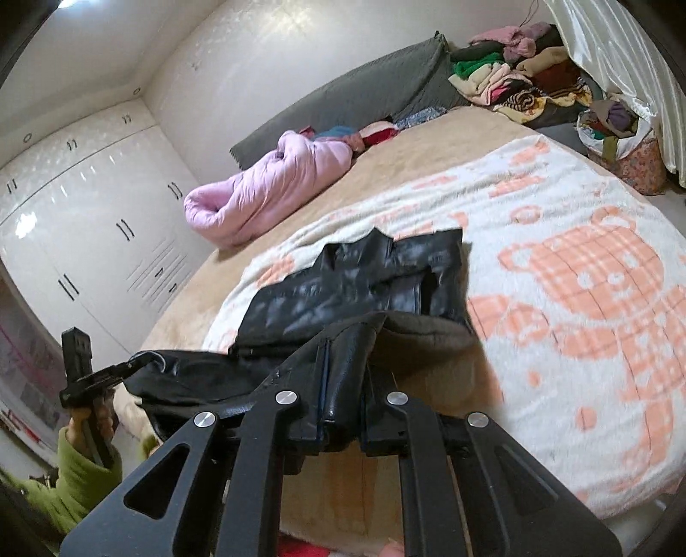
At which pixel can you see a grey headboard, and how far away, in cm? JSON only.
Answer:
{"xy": [343, 90], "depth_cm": 167.9}

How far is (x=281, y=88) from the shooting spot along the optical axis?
1841mm

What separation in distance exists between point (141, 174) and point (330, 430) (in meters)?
3.006

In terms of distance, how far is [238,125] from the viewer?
2.116 metres

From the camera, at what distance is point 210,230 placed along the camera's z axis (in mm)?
1143

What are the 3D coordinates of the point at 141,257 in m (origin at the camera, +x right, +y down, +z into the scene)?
(-1.816, -0.213, 1.875)

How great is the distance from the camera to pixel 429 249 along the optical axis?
404mm

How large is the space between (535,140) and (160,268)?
8.881 ft

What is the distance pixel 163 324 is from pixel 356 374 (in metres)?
1.329

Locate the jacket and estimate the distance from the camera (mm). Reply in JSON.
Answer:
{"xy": [356, 283], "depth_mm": 421}

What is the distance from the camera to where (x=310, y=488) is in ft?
0.725

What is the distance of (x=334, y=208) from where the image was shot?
35.94 inches

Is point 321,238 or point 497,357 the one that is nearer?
point 497,357

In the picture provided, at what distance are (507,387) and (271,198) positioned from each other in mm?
1155

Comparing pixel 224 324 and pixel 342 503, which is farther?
pixel 224 324

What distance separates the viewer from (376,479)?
201mm

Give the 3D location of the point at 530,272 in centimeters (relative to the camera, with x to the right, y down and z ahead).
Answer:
(24.9, -1.1, 28.2)

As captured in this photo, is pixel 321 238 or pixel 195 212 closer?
pixel 321 238

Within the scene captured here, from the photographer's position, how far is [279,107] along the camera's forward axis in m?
1.965

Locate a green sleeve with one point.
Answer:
(69, 480)
